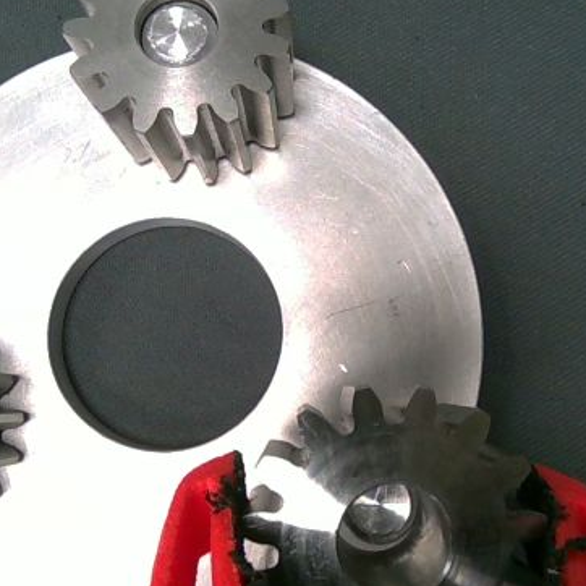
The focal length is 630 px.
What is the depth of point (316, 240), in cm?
13.7
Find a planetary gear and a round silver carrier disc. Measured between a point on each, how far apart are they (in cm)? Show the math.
Planetary gear: pixel (185, 63), depth ≈ 11.3 cm
Round silver carrier disc: pixel (347, 220), depth ≈ 13.8 cm
Offset in the image plane ≈ 3.9 cm
Depth offset = 13.8 - 11.3 = 2.5 cm
Straight-line distance = √(offset in the image plane² + depth offset²) = √(3.9² + 2.5²) = 4.6 cm
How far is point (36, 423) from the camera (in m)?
0.131
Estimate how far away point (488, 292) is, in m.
0.144
